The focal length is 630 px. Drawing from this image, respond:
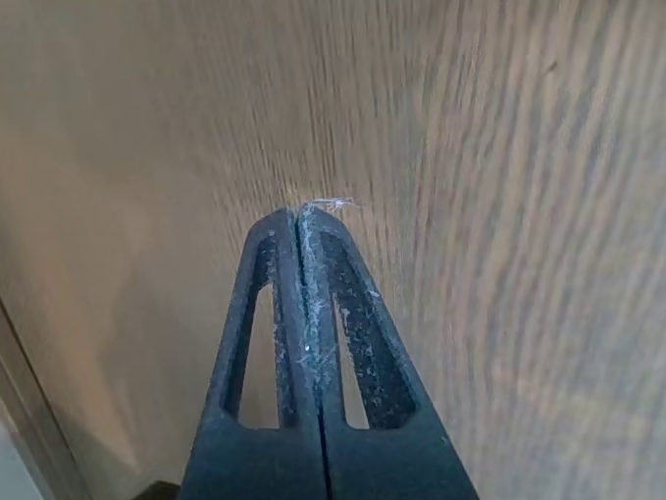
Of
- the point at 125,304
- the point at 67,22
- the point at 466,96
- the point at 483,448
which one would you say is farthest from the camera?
the point at 125,304

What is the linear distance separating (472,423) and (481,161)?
0.149 meters

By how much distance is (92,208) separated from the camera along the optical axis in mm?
504

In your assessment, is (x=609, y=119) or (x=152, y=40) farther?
(x=152, y=40)

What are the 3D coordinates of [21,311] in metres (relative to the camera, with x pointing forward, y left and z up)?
(0.788, 0.417, -0.083)

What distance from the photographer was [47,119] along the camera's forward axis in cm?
47.6

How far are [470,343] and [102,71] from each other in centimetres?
28.1

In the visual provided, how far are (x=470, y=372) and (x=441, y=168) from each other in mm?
108

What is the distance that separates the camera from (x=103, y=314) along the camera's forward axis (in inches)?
23.79

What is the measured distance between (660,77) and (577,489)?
0.197 metres

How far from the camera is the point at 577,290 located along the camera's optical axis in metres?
0.259

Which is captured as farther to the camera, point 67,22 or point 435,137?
point 67,22

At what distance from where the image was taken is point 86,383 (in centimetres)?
75.5

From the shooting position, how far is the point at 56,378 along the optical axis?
2.742ft

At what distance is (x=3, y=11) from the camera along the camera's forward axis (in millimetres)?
433

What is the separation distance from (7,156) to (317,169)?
396mm

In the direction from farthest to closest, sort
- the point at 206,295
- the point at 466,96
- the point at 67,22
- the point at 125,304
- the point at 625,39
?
the point at 125,304 → the point at 206,295 → the point at 67,22 → the point at 466,96 → the point at 625,39

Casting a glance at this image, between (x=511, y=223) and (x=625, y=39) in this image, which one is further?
(x=511, y=223)

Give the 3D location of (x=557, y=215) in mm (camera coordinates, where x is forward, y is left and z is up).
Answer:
(248, -82, 13)

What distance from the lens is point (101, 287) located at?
1.886 ft

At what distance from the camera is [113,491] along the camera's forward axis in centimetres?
94.8

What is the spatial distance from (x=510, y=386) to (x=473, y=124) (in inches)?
5.05

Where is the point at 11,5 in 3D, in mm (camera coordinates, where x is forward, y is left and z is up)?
(423, 231, 175)
